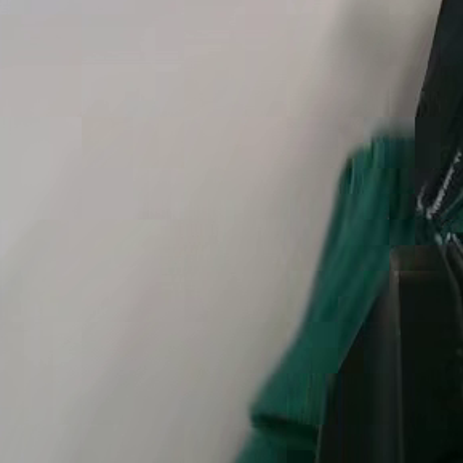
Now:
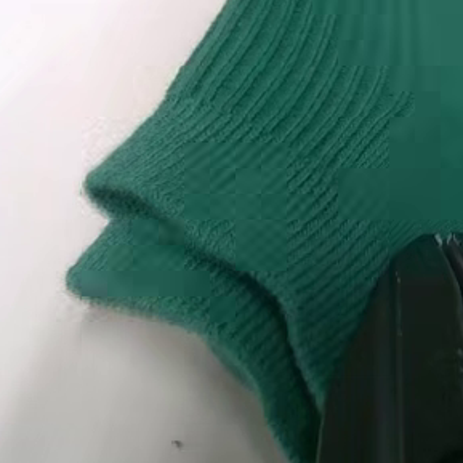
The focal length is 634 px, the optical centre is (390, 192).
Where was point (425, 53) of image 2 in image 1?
hidden
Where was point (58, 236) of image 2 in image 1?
[134, 434]
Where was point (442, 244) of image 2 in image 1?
on the gripper
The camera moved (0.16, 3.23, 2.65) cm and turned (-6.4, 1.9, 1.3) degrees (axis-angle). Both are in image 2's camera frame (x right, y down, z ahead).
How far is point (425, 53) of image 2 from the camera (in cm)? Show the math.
In image 1: hidden, so can't triangulate
Depth ≈ 11.6 cm
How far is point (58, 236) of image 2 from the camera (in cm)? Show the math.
In image 1: (134, 434)
Lens distortion: small
Corrected for the turn = (134, 434) rotated by (6.4, -1.9, -1.3) degrees = (124, 364)
Parallax in y = 364 − 236 = 128 px
Pixels from centre = 364 − 192 = 172 px
Depth = (focal length × move down − pixels from centre × move ahead) / parallax = (634 × 3.23 − 172 × 2.65) / 128 = (2047.82 − 455.8) / 128 = 1592.02 / 128 = 12.4 cm
